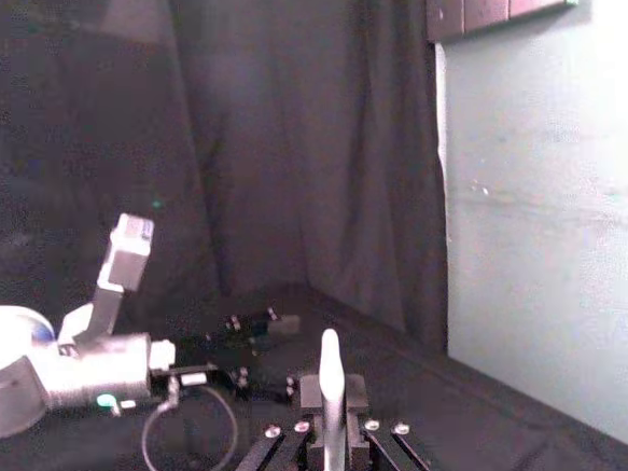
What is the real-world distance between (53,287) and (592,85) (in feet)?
3.126

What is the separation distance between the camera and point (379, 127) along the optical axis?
0.871m

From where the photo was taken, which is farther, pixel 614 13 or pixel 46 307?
pixel 46 307

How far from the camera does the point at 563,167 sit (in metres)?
0.705

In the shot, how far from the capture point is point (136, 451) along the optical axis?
0.453 meters

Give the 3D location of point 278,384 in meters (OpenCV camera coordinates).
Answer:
(-0.032, 0.134, 0.383)

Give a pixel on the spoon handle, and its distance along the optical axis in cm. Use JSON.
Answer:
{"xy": [331, 379], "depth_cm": 14.7}

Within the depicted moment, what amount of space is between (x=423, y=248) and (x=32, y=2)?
82.3 cm

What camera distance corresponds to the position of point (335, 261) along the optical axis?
935 mm

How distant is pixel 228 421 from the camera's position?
1.613 feet

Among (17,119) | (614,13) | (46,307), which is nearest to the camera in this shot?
(614,13)

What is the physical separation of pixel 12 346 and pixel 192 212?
0.489 metres

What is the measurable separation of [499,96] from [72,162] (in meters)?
0.763

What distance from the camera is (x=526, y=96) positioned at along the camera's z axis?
734 mm

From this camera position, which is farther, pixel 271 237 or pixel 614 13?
pixel 271 237

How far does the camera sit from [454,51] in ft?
2.730

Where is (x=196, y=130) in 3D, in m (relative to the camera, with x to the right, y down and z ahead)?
(-0.218, -0.194, 0.778)

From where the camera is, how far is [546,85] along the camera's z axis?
2.302 ft
